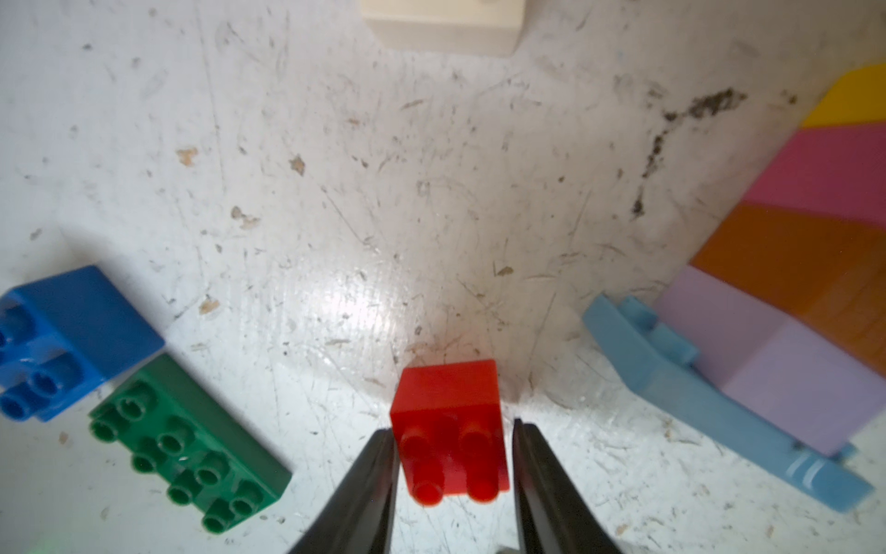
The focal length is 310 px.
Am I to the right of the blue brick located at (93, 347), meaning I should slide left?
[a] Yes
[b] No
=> [a]
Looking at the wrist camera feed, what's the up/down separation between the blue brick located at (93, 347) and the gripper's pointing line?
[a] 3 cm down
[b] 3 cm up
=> [b]
